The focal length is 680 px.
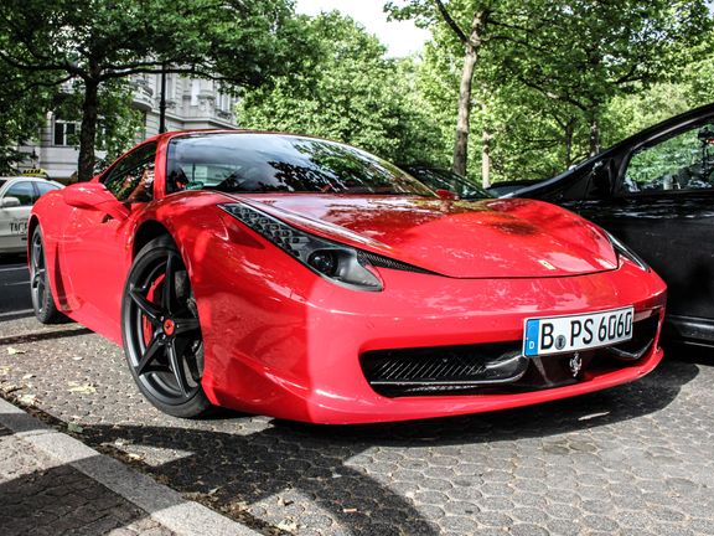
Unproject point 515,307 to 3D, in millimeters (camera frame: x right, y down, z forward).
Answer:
(555, 137, 2404)

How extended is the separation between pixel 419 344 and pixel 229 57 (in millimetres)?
16986

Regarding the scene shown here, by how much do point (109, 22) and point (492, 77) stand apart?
11.6m

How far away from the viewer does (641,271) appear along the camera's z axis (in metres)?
3.10

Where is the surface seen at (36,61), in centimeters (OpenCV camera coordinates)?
(-865, -557, 1839)

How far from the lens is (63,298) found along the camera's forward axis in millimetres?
4365

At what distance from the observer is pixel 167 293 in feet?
9.45

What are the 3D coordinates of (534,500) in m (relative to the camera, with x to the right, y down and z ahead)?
(0.55, 0.71, 2.10)

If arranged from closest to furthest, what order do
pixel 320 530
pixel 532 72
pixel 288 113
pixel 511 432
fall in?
pixel 320 530 < pixel 511 432 < pixel 532 72 < pixel 288 113

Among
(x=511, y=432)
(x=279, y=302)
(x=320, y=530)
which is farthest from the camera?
(x=511, y=432)

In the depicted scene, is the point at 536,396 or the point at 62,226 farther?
the point at 62,226

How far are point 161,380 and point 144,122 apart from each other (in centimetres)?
4011

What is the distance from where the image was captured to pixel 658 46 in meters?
19.8

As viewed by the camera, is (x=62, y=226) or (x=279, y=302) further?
(x=62, y=226)

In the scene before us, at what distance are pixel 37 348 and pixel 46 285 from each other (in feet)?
1.92

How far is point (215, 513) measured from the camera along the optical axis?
1.94 meters

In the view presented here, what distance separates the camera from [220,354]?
2.54 metres

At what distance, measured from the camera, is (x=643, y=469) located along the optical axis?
2382mm

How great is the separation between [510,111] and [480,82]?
3466mm

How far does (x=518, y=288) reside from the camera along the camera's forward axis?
250 cm

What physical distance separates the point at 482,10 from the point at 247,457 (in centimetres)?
1705

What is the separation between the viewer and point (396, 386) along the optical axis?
93.5 inches

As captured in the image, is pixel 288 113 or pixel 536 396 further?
pixel 288 113
